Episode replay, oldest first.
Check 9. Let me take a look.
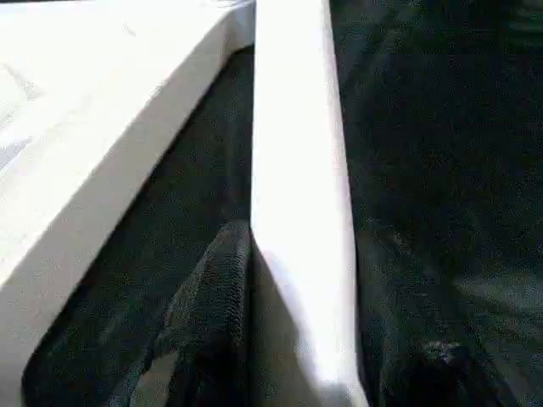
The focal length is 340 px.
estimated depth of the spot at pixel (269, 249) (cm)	9.4
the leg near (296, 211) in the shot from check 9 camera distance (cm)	9.5
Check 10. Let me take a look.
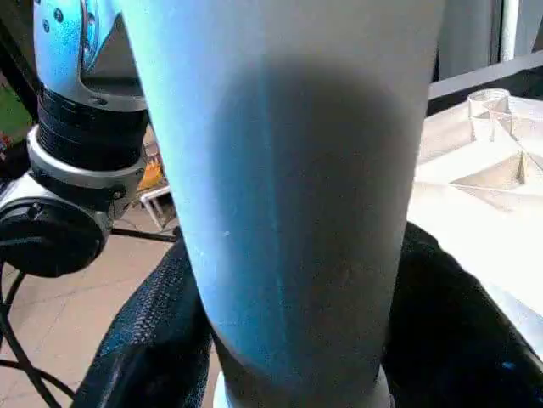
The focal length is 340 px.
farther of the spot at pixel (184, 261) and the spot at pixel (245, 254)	spot at pixel (184, 261)
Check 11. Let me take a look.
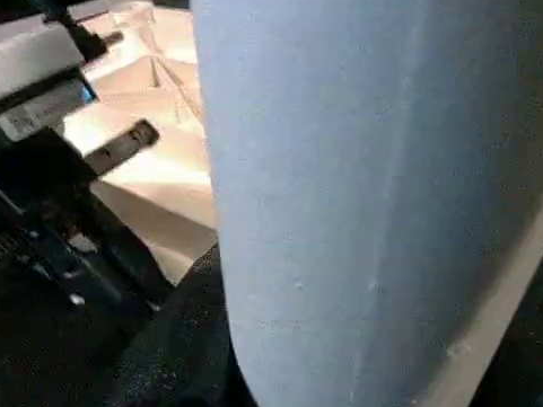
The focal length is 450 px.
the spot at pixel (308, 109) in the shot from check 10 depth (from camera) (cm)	4.4
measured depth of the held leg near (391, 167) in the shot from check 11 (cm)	4.3
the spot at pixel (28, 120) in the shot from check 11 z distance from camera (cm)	17.9
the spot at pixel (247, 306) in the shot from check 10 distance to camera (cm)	6.3
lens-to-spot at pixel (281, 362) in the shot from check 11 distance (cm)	6.2
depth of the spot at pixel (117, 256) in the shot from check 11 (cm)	23.7
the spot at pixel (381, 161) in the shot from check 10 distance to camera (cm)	5.1
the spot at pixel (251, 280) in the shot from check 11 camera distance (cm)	5.9
